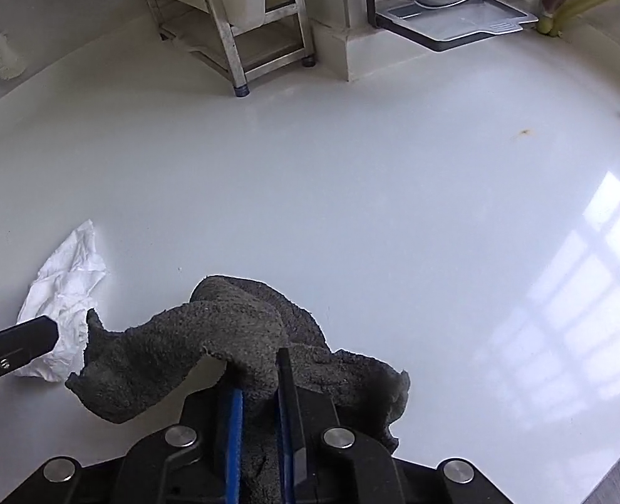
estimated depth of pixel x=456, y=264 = 0.201 metres
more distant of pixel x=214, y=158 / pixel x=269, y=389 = pixel x=214, y=158
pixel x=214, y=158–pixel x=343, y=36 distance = 0.144 metres
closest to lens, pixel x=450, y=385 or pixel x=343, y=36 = pixel x=450, y=385
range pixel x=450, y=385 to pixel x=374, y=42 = 0.263 metres
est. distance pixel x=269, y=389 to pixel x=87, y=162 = 0.282 metres
